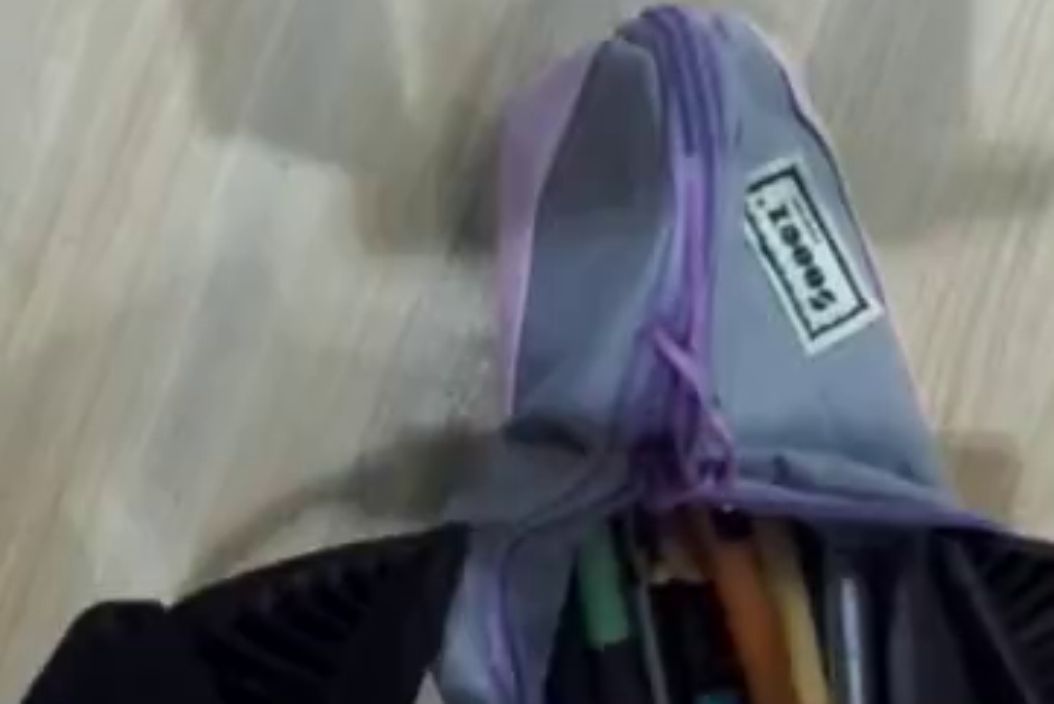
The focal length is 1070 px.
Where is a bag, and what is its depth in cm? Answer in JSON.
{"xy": [710, 389], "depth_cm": 21.7}
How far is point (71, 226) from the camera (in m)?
0.264
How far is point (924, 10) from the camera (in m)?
0.268
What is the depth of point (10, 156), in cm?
26.3
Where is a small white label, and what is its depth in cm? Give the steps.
Location: (795, 238)
Opposite edges: (757, 172), (847, 336)
Size in the image = √((847 - 757)² + (336 - 172)²) = 187 px
True size ≈ 4.0 cm
Depth = focal length × true size / size in the image = 1070 × 4.0 / 187 = 22.9 cm
